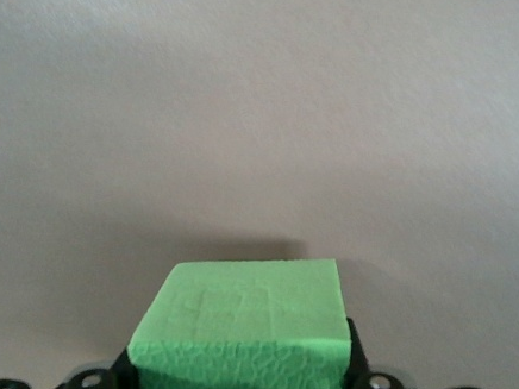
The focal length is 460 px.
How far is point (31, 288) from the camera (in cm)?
20.5
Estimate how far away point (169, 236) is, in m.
0.198
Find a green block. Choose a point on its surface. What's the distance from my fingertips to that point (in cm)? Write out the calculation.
Where the fingertips would meet: pixel (249, 354), depth ≈ 16.4 cm
Green block: pixel (239, 347), depth ≈ 12.0 cm
Forward = object depth − fingertip depth = 12.0 − 16.4 = -4.4 cm
Right of the fingertips ≈ 0.0 cm
Down from the fingertips ≈ -1.8 cm
Straight-line distance = √(forward² + right² + down²) = √((-4.4)² + 0.0² + (-1.8)²) = 4.8 cm
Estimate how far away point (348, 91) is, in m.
0.184
